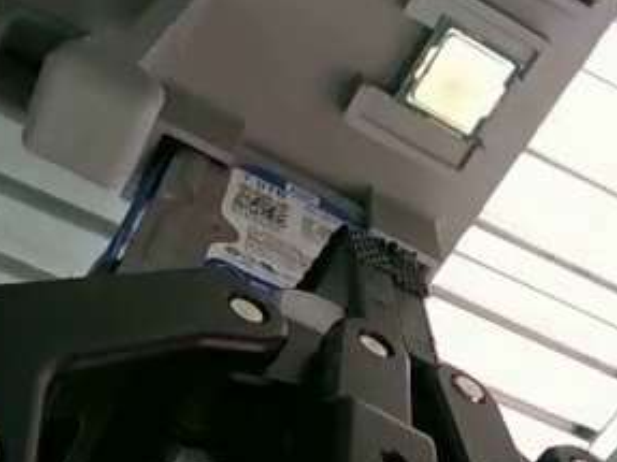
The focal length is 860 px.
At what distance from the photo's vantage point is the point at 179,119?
33.8cm

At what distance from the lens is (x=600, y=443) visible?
437 millimetres

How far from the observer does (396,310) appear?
0.14 meters

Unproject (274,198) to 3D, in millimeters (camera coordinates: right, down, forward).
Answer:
(-13, -12, 332)

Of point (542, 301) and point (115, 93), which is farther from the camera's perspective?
point (542, 301)

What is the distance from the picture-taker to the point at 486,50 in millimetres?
335

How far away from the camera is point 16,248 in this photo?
0.40 meters

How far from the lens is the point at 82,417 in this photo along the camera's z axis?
0.09 m

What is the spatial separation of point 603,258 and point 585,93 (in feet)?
0.26

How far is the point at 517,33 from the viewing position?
33.4 centimetres

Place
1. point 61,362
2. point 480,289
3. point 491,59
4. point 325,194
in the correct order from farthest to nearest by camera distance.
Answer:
point 480,289 → point 325,194 → point 491,59 → point 61,362

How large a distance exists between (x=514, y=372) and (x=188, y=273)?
13.26 inches

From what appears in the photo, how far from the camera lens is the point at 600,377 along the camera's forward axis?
42.1 cm

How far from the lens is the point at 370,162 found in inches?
14.45

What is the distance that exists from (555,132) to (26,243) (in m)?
0.24

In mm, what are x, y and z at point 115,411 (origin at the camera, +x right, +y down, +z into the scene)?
(-23, 21, 98)

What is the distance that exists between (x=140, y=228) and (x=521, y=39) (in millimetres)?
167

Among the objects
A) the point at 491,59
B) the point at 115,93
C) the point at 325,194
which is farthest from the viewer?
the point at 325,194

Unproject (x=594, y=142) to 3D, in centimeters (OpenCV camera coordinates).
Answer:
(12.2, -3.7, 36.9)

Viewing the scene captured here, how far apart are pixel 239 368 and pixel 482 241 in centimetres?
29.9

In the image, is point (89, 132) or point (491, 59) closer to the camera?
point (89, 132)

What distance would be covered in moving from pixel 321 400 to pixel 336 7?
0.26 m
